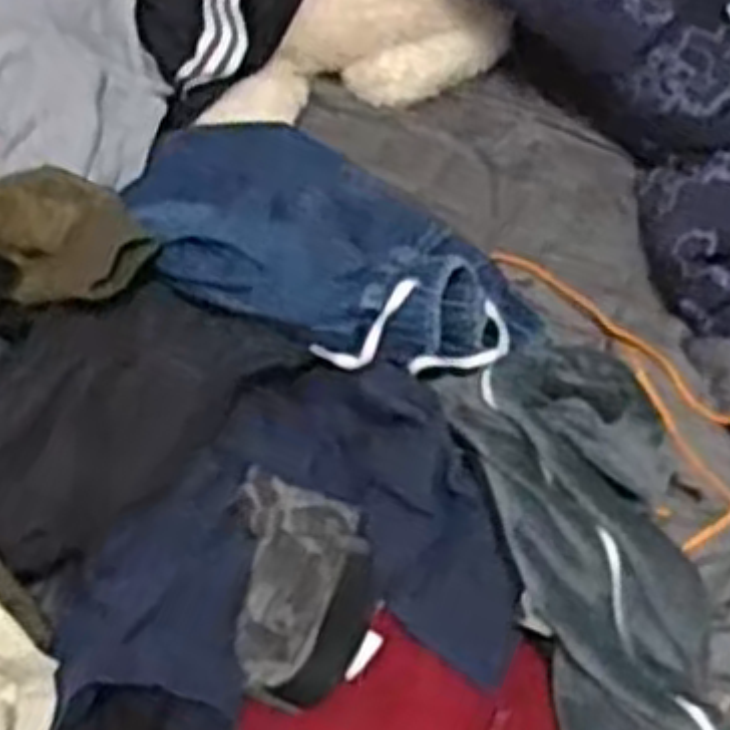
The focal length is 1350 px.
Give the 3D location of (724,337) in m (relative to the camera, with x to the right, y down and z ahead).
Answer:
(0.330, -0.025, 1.210)

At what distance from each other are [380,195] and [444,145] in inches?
7.02

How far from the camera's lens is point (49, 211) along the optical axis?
117.7cm

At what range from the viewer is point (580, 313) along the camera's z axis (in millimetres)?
1234

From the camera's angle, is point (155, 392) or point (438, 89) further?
point (438, 89)

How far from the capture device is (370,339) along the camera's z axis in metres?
1.09

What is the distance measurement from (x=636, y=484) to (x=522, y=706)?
19.1 centimetres

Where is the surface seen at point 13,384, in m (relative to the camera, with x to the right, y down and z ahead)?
(-0.281, 0.014, 1.120)

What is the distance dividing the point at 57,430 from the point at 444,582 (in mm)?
329

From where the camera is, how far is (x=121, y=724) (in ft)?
3.37

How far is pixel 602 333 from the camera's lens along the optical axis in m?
1.22

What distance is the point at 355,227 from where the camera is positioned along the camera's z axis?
4.062ft

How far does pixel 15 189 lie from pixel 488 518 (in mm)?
513

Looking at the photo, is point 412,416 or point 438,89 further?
point 438,89

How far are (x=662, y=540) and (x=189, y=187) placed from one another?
569 millimetres

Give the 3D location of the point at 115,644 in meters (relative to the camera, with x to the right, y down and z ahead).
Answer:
(-0.185, 0.210, 1.048)

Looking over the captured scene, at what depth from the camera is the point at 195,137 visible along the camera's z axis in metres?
1.33

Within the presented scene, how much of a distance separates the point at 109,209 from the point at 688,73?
54.0cm

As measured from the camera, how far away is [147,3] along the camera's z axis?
4.663 feet

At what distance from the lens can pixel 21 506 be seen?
1.06 m
